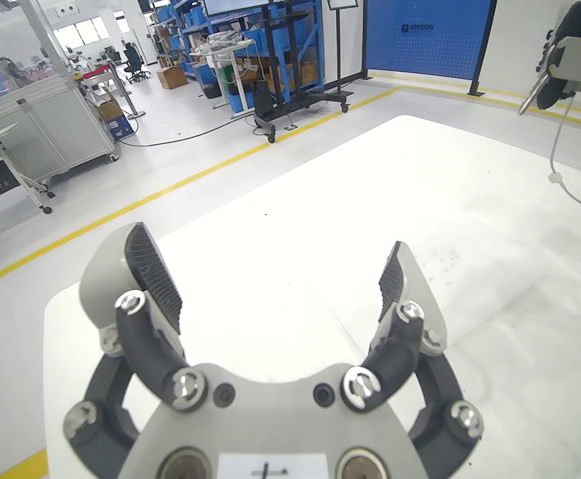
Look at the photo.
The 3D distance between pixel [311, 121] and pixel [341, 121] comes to 0.33 meters.
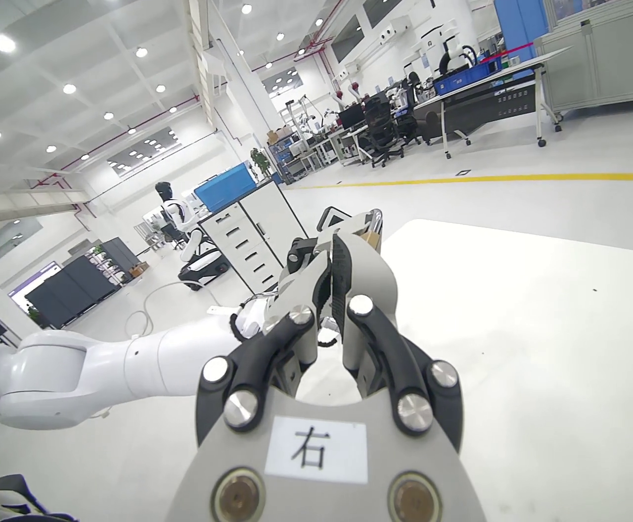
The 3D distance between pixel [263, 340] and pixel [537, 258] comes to 0.47 meters.
